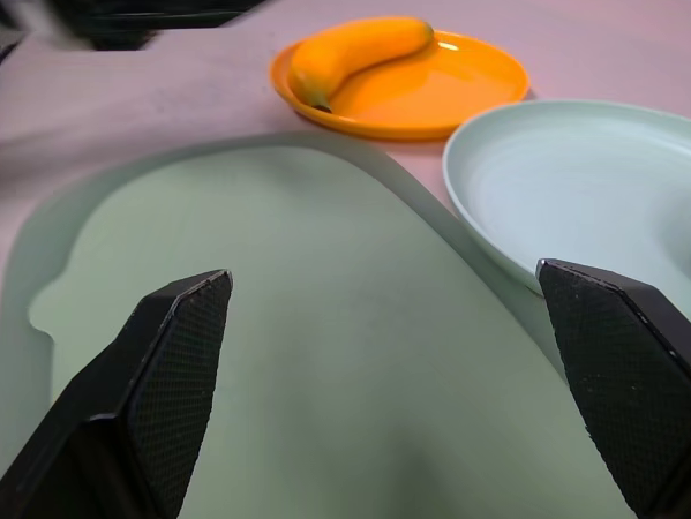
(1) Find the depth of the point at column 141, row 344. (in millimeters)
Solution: 67 mm.
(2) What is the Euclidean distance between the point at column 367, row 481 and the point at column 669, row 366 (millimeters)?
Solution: 110 mm.
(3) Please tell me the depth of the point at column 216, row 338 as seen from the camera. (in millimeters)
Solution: 91 mm.
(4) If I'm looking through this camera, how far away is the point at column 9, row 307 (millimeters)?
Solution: 205 mm.
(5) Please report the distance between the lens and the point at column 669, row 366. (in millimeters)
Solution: 63 mm.
